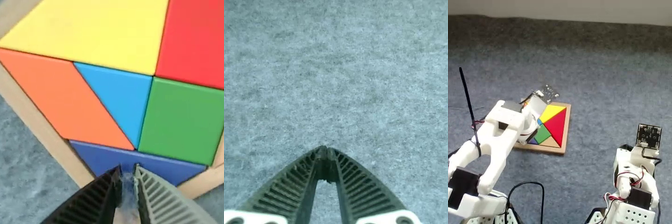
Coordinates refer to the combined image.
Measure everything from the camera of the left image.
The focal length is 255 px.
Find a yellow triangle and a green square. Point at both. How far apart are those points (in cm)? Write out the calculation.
Yellow triangle: pixel (91, 33), depth ~ 10.4 cm
Green square: pixel (184, 122), depth ~ 11.5 cm
Offset across the image ~ 5.4 cm
Depth offset = 11.5 - 10.4 = 1.1 cm
Straight-line distance = sqrt(offset across the image**2 + depth offset**2) = sqrt(5.4**2 + 1.1**2) = 5.5 cm
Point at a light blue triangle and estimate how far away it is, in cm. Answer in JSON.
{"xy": [119, 95], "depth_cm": 11.3}
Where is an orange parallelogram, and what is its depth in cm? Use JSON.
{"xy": [62, 102], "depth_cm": 11.6}
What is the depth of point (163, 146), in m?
0.119
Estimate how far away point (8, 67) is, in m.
0.112
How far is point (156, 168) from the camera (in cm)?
12.4
